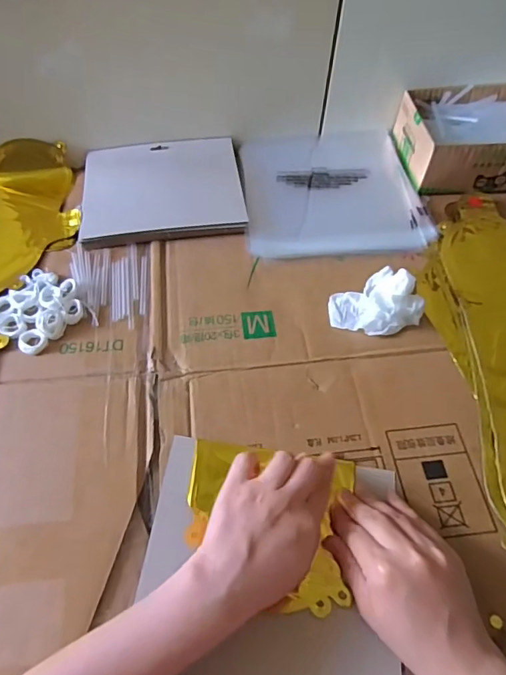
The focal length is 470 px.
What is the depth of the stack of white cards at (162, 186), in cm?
58.5
